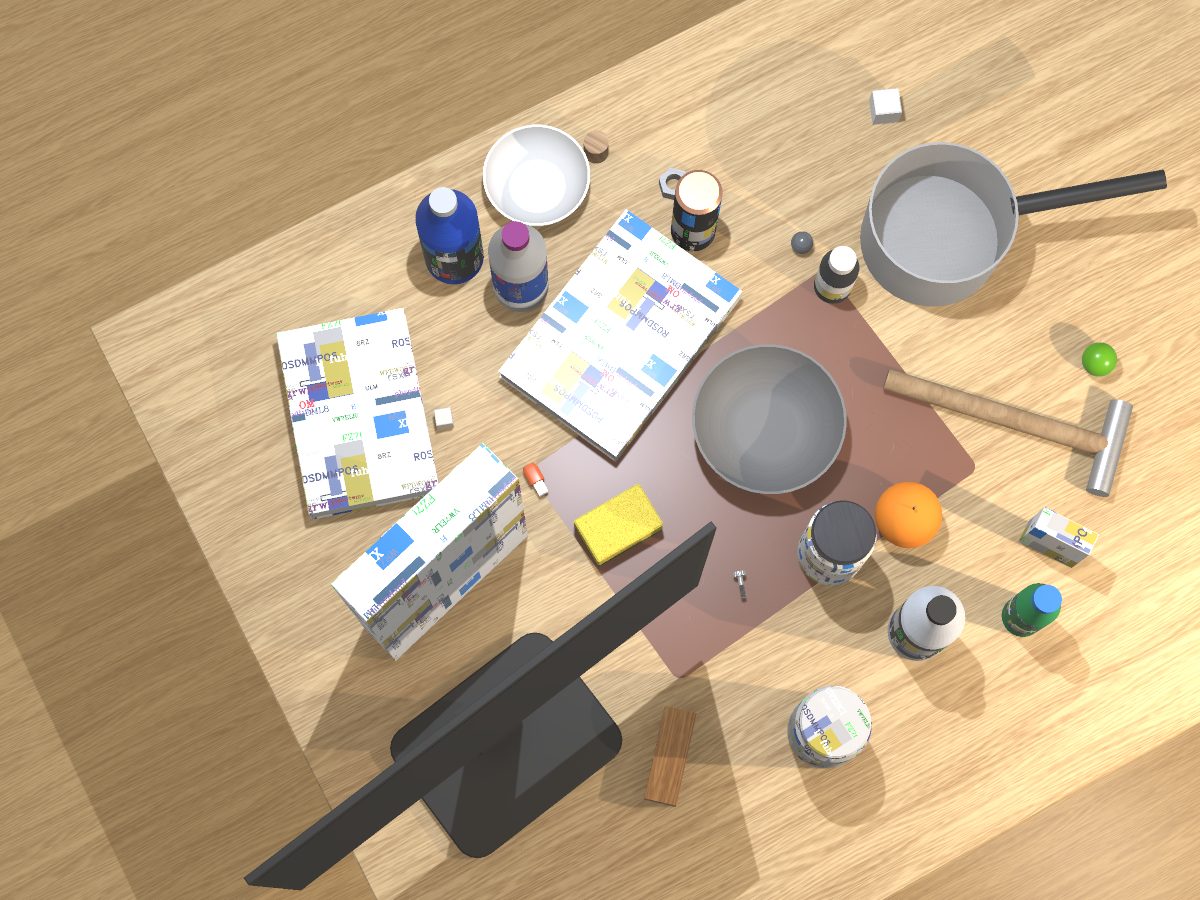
Judging by eye, the point at (1077, 197) is 2.23m from the camera.
The point at (1041, 509) has a depth from the camera of 2.19m.
In this image, the depth of the jar at (836, 542) is roughly 2.11m.
Of the point at (475, 124) and the book at (620, 335), the one with the larger depth is the point at (475, 124).
